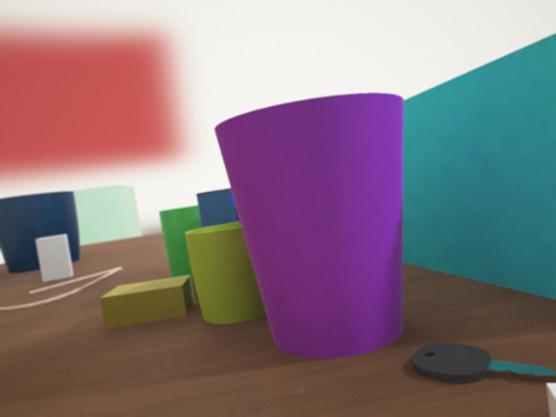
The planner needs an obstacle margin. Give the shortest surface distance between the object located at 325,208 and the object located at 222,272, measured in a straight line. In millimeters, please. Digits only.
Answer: 15
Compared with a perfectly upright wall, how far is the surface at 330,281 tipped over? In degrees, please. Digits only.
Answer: 7
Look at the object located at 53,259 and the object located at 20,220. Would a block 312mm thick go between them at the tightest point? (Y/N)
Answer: N
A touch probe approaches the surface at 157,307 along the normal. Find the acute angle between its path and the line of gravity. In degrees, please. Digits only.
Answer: 90
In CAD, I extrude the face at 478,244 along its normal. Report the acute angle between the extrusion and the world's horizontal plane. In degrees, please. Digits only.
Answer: 0
